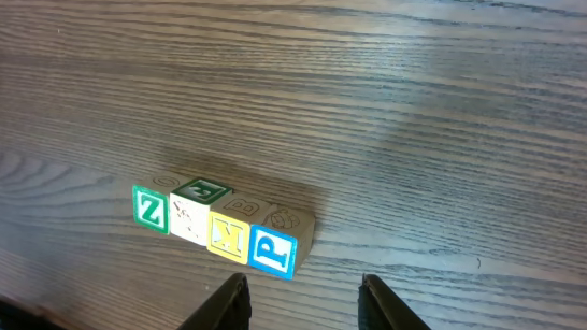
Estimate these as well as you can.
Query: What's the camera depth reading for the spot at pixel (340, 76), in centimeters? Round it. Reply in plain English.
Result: I'd estimate 19 cm.
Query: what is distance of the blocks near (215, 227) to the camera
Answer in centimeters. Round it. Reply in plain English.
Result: About 22 cm.
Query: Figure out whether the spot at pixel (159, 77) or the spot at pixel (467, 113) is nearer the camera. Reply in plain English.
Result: The spot at pixel (467, 113) is closer to the camera.
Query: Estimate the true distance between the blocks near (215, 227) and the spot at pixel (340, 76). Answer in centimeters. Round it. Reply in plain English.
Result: Roughly 12 cm.
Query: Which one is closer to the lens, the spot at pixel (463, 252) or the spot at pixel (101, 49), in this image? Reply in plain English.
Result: The spot at pixel (463, 252) is the nearer one.
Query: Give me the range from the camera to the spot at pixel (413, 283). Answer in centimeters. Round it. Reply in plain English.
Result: The depth is 21 cm.
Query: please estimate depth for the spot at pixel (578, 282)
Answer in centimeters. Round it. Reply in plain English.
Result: The camera is 17 cm from the spot at pixel (578, 282).
